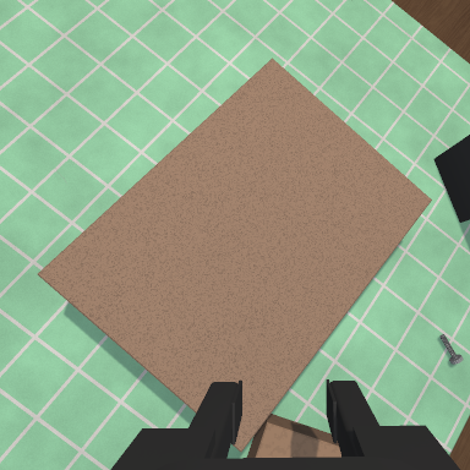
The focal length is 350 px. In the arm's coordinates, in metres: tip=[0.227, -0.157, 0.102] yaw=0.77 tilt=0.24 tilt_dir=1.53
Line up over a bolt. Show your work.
Bolt: at (454, 356)
Where the gripper would land: (271, 378)
Error right in the image ~ 0.144 m
Error up in the image ~ 0.001 m
Image right, in the arm's axes = (cos(yaw), sin(yaw)) = (cos(0.77), sin(0.77)) = (0.718, 0.696)
Image up, in the arm's axes = (-sin(yaw), cos(yaw)) = (-0.696, 0.718)
Move = error right * image right + error up * image up = 0.144 * (0.718, 0.696) + 0.001 * (-0.696, 0.718) = (0.103, 0.101) m
Target = tip + move = (0.227, -0.157) + (0.103, 0.101) = (0.330, -0.056) m
Length of the move = sqrt(0.103**2 + 0.101**2) = 0.144 m
Lined up before the move (within 0.02 m)? 0.144 >= 0.02, so no
